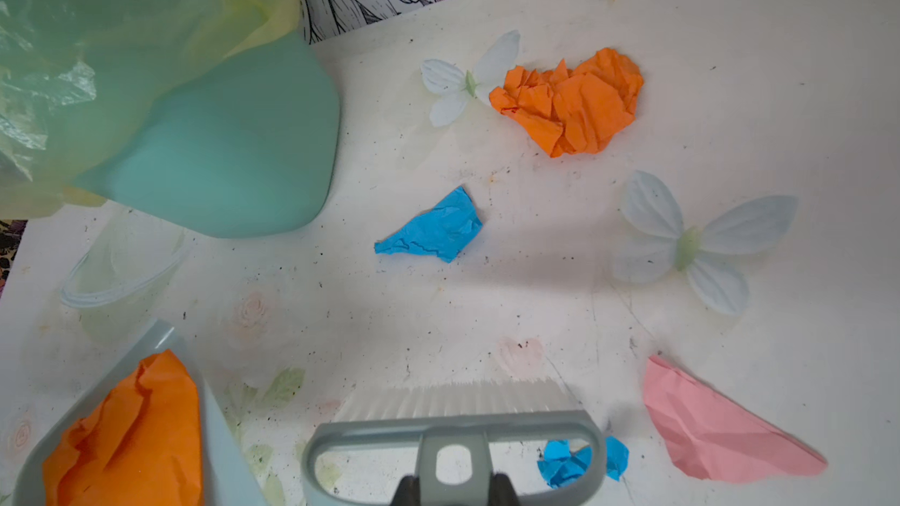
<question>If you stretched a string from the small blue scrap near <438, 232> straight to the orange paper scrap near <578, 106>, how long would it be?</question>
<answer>A string stretched from the small blue scrap near <438, 232> to the orange paper scrap near <578, 106> would measure 5.9 inches.</answer>
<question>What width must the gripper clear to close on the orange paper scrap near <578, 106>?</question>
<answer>The breadth of the orange paper scrap near <578, 106> is about 3.8 inches.</answer>
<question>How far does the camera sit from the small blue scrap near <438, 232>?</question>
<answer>From where the picture was taken, the small blue scrap near <438, 232> is about 12.5 inches away.</answer>
